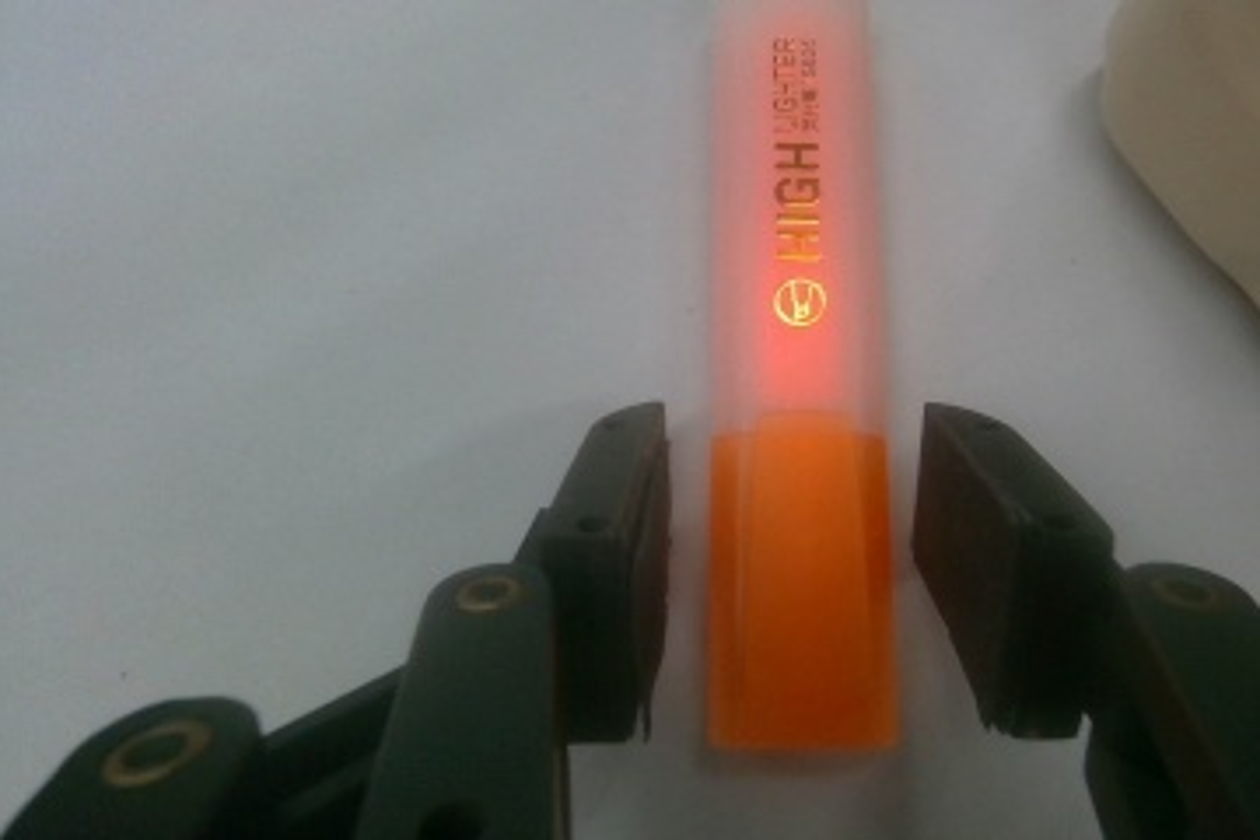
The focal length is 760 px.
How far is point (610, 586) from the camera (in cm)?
6.9
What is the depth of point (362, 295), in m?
0.117
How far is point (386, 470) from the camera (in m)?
0.111
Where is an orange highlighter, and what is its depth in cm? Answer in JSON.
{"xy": [799, 498], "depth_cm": 9.7}
